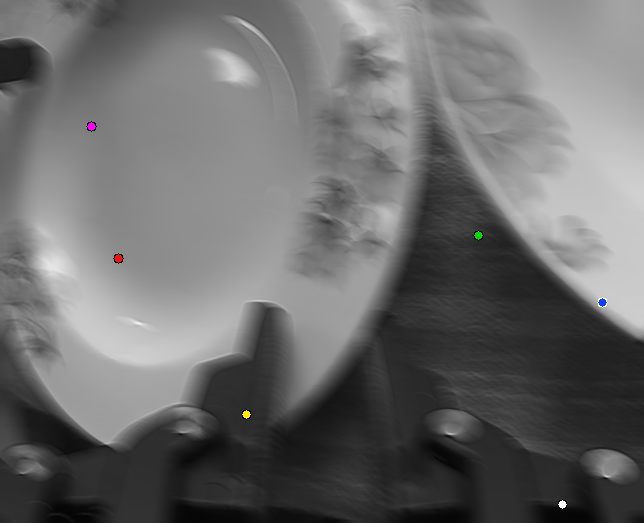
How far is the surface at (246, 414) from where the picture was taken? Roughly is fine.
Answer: 9 cm
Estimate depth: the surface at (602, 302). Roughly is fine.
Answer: 9 cm
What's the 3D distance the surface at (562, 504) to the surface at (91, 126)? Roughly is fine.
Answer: 21 cm
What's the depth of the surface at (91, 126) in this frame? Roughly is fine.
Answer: 20 cm
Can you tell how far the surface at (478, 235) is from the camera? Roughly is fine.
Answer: 13 cm
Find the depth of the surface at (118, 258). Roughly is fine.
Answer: 19 cm
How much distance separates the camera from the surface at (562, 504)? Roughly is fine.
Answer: 7 cm
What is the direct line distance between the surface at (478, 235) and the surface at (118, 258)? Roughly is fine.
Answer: 13 cm
